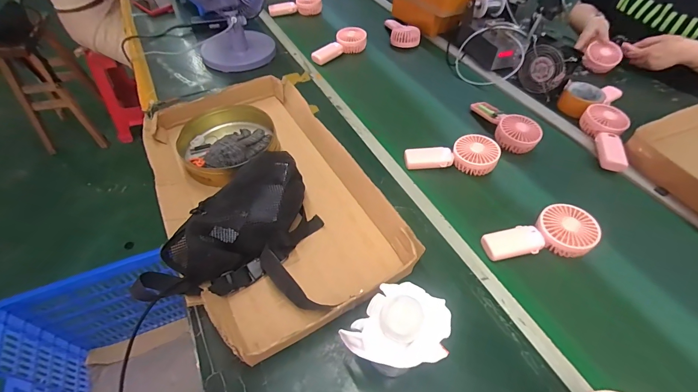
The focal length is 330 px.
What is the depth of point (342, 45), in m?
0.93
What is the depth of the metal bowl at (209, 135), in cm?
67.1
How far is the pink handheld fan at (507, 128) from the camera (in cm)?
73.9
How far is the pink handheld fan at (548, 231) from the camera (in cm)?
53.8
